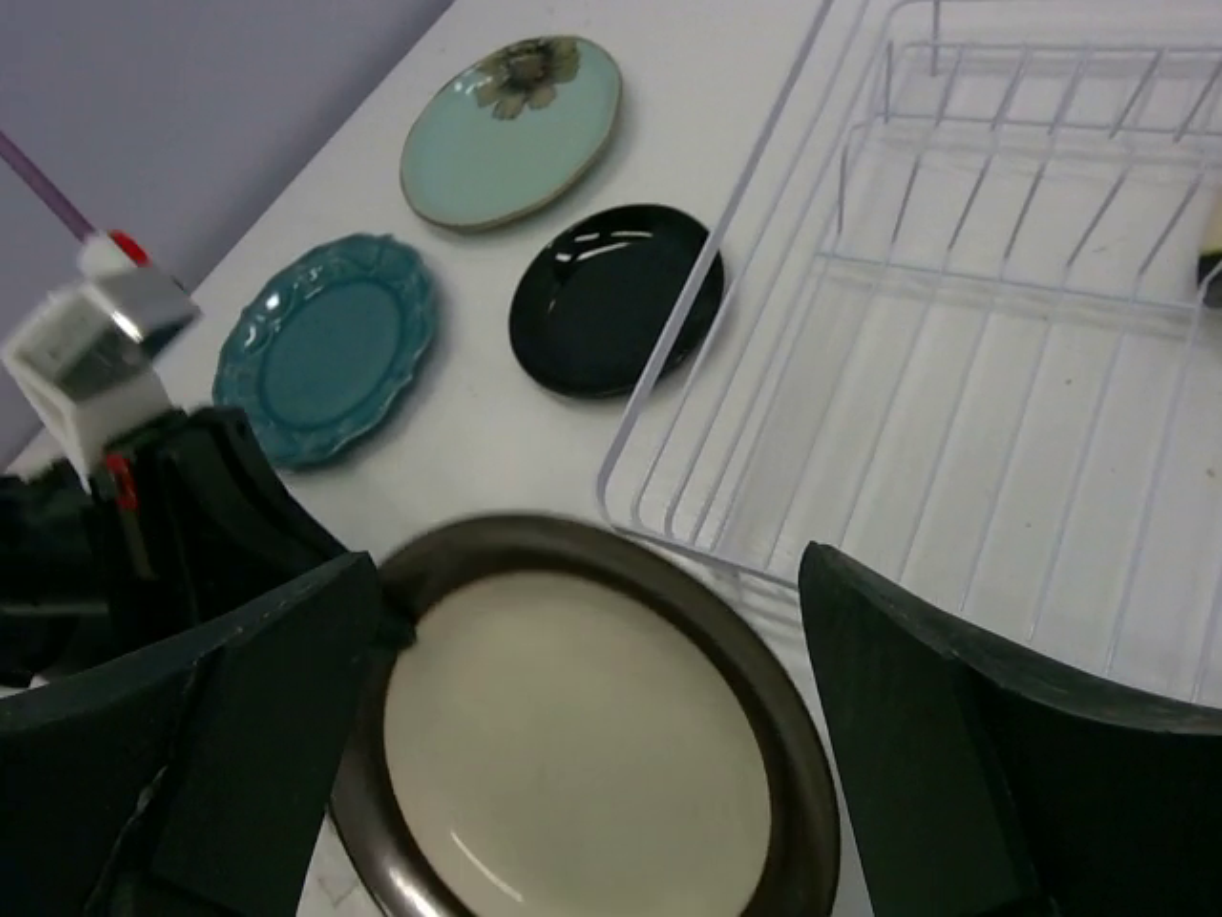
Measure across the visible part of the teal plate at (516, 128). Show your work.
Actual size ≈ 19.7 cm
Opposite edges: (408, 202), (614, 64)
Size in the image = √((614 - 408)² + (202 - 64)²) = 248 px
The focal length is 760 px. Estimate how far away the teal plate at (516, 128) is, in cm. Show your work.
Depth = focal length · actual size / size in the image = 760 · 19.7 / 248 = 60.4 cm
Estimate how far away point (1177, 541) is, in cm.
33.5
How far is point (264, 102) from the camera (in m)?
0.69
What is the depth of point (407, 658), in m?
0.33
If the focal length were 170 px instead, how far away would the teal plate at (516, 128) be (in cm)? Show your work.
Depth = focal length · actual size / size in the image = 170 · 19.7 / 248 = 13.5 cm
